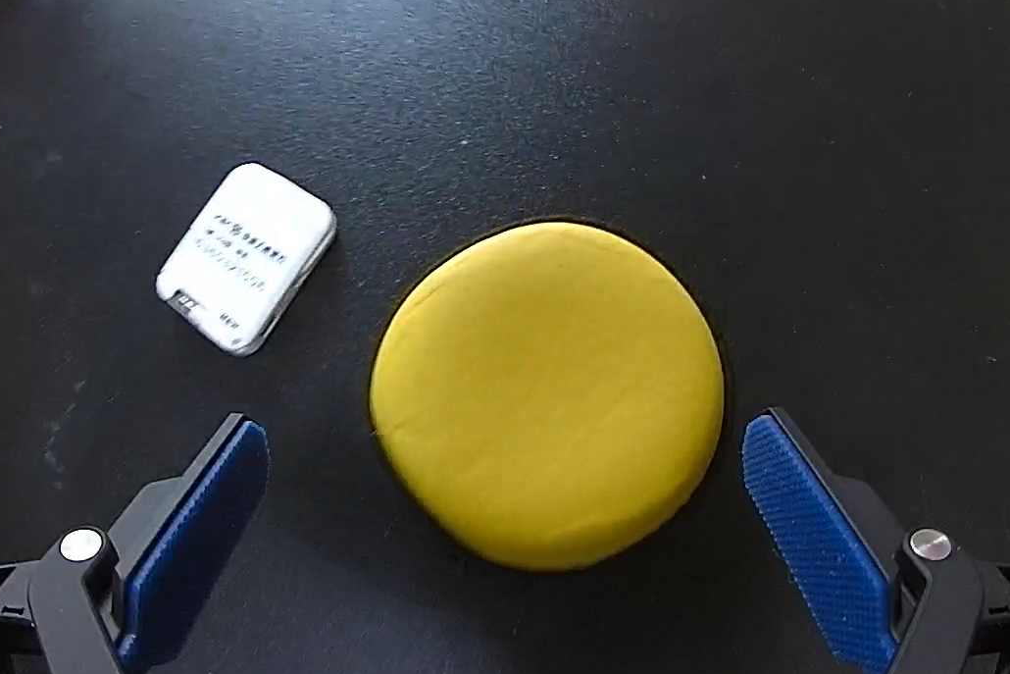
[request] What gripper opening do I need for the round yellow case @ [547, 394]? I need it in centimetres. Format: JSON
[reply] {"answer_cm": 6.9}
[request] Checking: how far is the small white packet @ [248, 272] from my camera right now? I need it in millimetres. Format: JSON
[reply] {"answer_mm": 150}
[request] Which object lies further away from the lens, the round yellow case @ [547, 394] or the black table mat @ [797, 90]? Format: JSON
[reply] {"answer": "black table mat"}
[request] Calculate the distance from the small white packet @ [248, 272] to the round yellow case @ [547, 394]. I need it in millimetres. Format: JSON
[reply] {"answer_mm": 87}
